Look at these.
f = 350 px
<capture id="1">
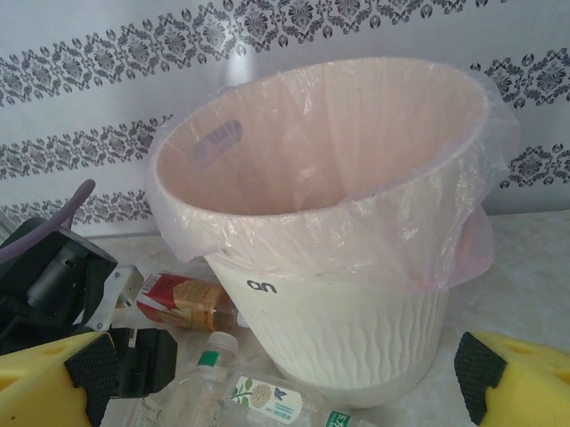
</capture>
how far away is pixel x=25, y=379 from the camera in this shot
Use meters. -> 0.066 m
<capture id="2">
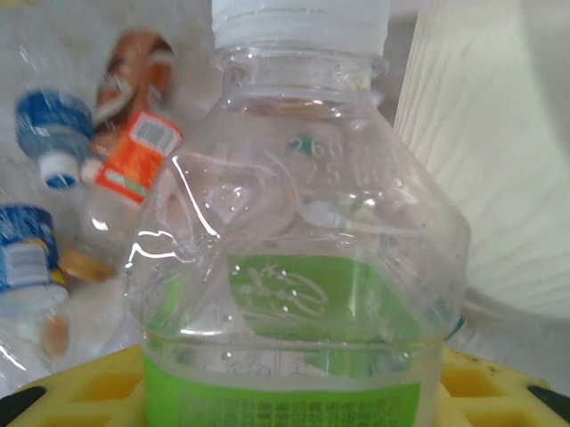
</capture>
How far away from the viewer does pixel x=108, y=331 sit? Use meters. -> 0.293 m
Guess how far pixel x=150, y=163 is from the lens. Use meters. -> 0.296 m
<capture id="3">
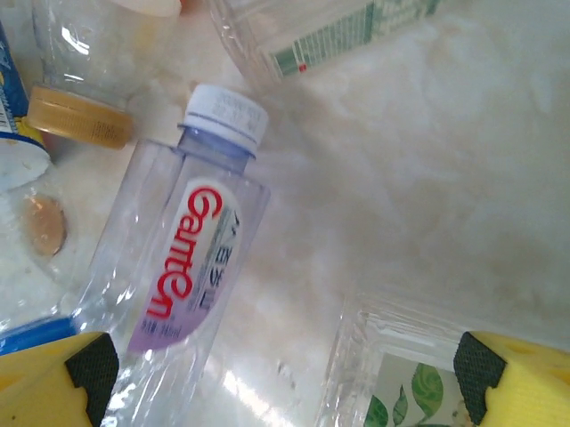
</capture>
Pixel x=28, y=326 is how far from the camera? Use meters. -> 0.144 m
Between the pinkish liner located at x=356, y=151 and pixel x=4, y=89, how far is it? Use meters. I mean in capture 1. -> 0.589 m
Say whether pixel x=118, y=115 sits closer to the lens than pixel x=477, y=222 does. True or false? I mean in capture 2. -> false
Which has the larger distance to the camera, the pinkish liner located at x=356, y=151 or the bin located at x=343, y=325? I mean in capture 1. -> the pinkish liner
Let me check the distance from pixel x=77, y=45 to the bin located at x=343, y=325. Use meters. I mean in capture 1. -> 0.542 m
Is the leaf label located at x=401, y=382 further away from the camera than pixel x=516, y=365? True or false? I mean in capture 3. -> true
